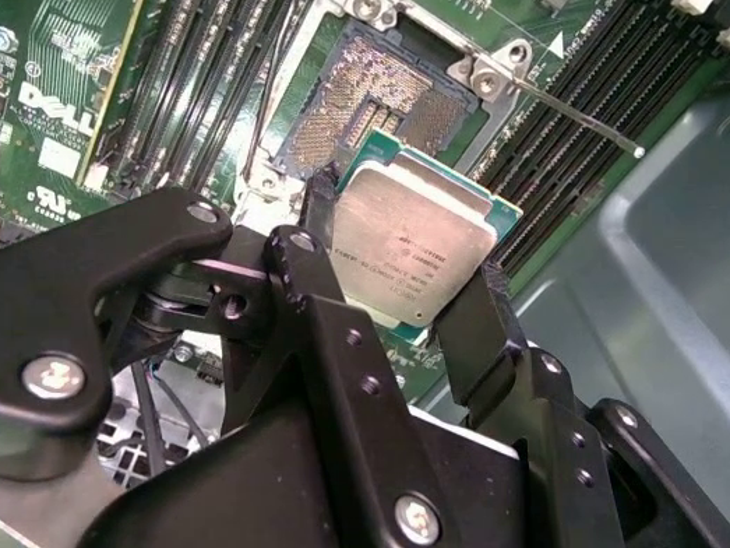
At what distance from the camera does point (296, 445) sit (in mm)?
72

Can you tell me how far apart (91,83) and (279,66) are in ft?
0.216

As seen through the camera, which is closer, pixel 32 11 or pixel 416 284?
pixel 416 284

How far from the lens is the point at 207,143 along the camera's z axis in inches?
7.78

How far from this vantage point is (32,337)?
64 millimetres

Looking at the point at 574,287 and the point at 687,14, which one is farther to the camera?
the point at 574,287

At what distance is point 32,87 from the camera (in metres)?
0.188

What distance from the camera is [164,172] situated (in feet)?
0.661

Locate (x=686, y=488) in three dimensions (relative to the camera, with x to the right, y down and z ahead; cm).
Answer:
(5.8, 3.9, 9.9)

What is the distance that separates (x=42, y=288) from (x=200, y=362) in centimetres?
19.4

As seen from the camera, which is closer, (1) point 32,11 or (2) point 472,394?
(2) point 472,394

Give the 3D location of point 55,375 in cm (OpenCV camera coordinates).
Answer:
(-3.5, 1.1, 6.1)

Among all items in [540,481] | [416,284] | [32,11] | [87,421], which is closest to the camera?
[87,421]

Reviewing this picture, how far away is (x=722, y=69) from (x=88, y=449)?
0.214 m

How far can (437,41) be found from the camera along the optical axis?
0.180 metres

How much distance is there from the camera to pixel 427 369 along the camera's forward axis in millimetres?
261

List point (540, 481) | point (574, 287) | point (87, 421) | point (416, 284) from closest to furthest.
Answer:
point (87, 421)
point (540, 481)
point (416, 284)
point (574, 287)

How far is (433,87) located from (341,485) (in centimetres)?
15.2

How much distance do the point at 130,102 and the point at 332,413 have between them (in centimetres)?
15.5

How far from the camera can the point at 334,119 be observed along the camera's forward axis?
193 millimetres

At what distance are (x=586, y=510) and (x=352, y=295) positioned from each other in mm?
88

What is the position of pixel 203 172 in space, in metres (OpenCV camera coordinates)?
(-0.060, -0.037, 0.204)

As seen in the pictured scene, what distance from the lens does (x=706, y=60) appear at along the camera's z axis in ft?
0.599
